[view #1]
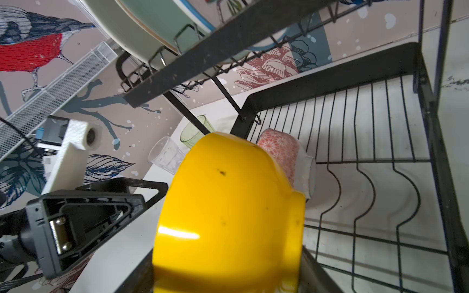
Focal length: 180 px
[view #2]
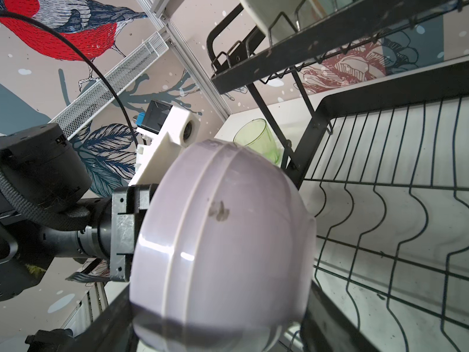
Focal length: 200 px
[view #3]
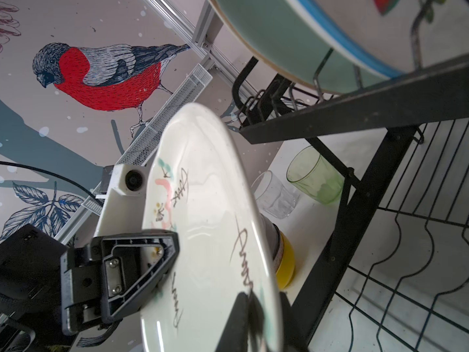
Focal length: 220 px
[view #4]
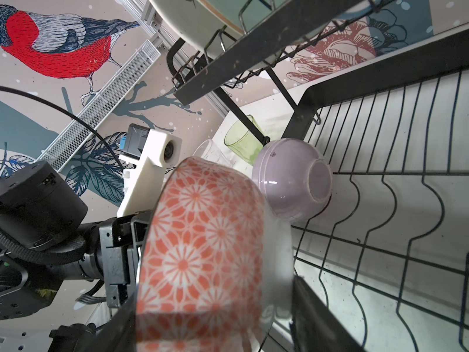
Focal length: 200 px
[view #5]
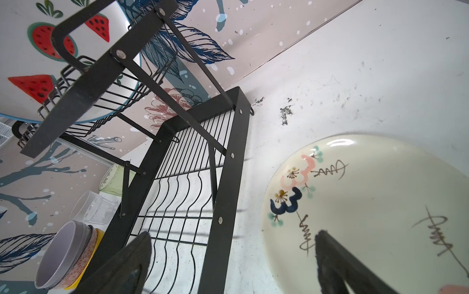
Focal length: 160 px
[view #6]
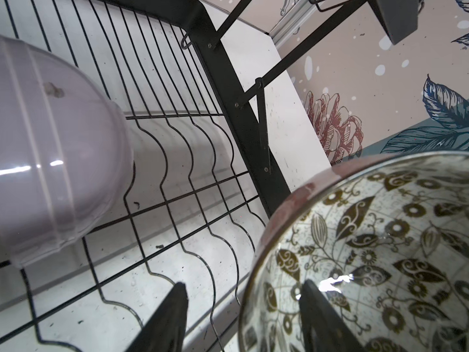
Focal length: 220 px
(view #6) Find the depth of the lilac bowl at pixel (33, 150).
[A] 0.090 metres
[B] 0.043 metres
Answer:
[A] 0.090 metres
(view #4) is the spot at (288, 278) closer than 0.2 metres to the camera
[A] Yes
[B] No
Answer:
[A] Yes
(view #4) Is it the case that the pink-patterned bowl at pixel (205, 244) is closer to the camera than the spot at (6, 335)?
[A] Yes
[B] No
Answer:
[A] Yes
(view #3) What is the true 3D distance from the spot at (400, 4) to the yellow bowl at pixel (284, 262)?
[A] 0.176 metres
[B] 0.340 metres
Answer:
[B] 0.340 metres
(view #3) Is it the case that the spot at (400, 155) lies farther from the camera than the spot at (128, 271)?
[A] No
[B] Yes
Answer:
[B] Yes
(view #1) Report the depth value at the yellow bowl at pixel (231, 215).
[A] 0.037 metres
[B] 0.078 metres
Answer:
[B] 0.078 metres
